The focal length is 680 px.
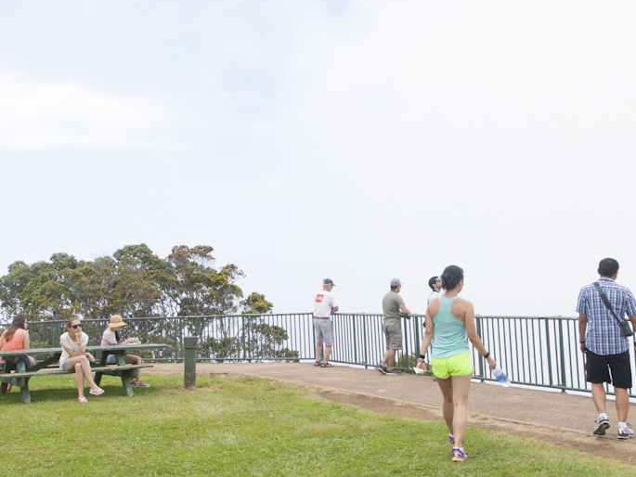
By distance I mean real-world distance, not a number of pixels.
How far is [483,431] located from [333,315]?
8.37 metres

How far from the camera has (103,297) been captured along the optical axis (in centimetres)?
2807

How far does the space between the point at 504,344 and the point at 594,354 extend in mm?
4474

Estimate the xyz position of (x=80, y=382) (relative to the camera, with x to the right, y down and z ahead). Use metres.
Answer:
(-3.70, 2.25, 10.36)

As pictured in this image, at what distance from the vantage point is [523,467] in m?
6.15

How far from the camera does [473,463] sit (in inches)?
246

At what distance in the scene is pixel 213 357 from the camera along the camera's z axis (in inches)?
710

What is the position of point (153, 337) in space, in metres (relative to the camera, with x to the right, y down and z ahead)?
(-4.46, 2.69, 18.24)

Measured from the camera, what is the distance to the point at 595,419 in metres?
8.76

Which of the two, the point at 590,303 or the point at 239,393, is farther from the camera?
the point at 239,393

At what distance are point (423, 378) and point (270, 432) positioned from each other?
19.8 ft

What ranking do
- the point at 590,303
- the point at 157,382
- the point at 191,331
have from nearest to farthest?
the point at 590,303 → the point at 157,382 → the point at 191,331

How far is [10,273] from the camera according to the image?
3168 centimetres

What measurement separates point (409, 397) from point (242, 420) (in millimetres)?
3215

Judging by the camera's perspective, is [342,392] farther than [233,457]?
Yes

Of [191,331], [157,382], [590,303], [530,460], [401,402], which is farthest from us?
[191,331]

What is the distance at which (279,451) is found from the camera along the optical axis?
264 inches

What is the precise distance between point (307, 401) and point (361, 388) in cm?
195

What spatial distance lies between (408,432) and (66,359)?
601 cm

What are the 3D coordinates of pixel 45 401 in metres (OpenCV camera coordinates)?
(-4.27, 2.55, 10.37)

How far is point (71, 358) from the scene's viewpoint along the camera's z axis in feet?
34.5

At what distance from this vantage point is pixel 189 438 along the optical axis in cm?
741

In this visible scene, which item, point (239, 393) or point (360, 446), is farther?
point (239, 393)
